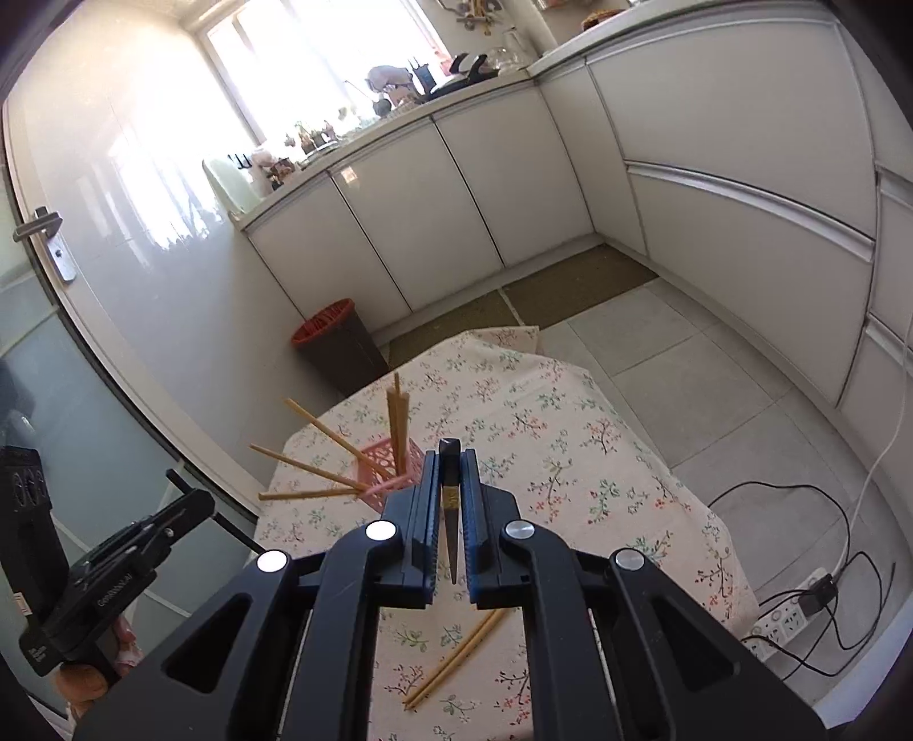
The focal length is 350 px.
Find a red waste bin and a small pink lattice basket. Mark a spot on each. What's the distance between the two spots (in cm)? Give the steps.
Red waste bin: at (334, 338), depth ≈ 109.3 cm
Small pink lattice basket: at (382, 454), depth ≈ 41.9 cm
Gap in the image plane ≈ 36.4 cm
Depth gap = 109.3 − 41.9 = 67.4 cm
Distance = √(gap in the image plane² + depth gap²) = √(36.4² + 67.4²) = 76.6 cm
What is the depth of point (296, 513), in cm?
53.1
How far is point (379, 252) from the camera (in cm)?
121.1
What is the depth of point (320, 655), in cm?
4.1
